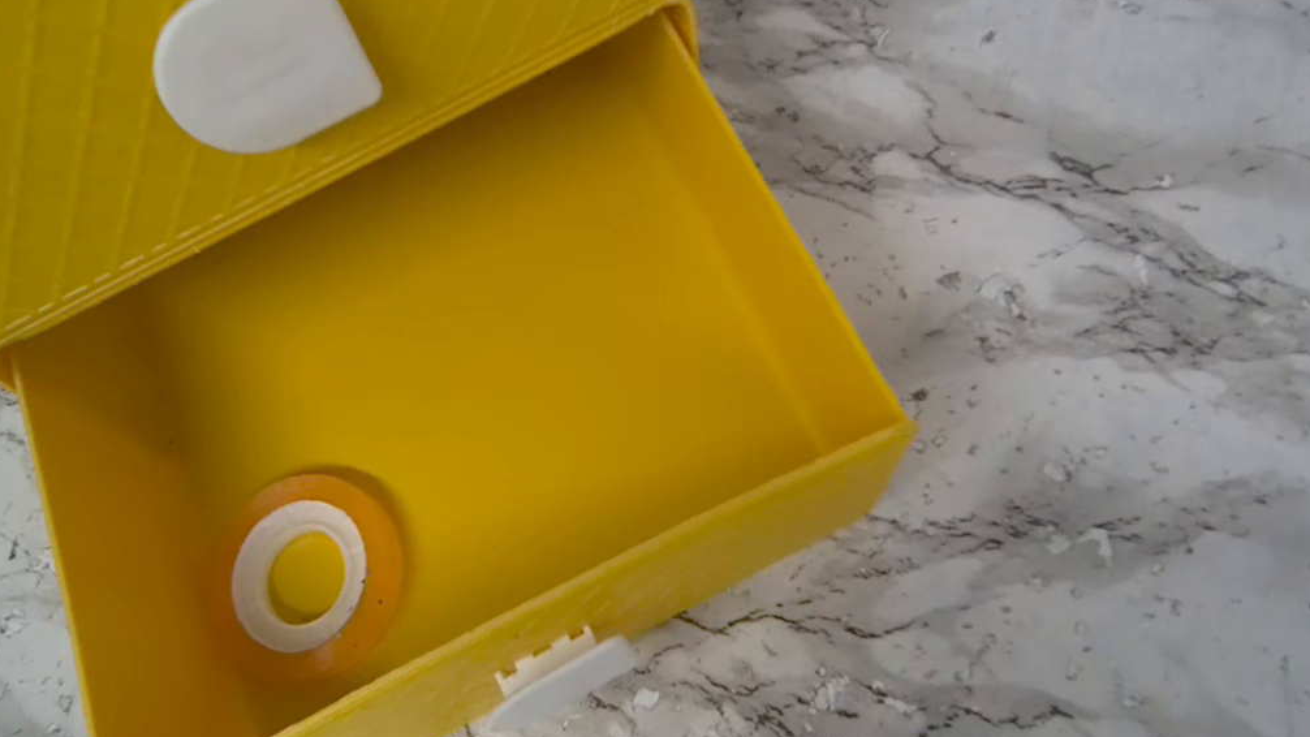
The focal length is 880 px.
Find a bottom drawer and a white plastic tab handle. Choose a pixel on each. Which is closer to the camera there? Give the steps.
Bottom drawer: at (543, 335), depth ≈ 26.7 cm
White plastic tab handle: at (266, 74), depth ≈ 16.6 cm
Comparison: 16.6 < 26.7
Closer: white plastic tab handle
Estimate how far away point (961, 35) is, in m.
0.286
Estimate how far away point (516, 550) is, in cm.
24.7
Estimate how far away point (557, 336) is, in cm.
26.6
